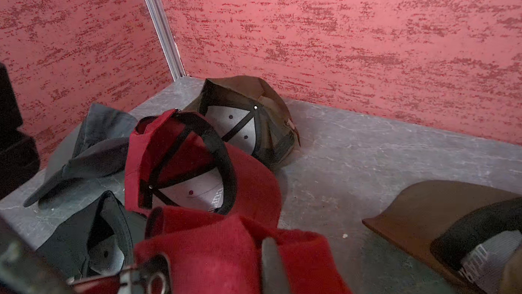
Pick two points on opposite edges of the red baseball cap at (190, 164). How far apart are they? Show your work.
Actual size ≈ 22.9 cm
Edges: (126, 159), (271, 172)
Size in the image = √((271 - 126)² + (172 - 159)²) = 146 px
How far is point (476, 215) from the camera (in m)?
0.321
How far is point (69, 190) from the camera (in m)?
0.527
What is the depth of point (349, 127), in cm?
54.2
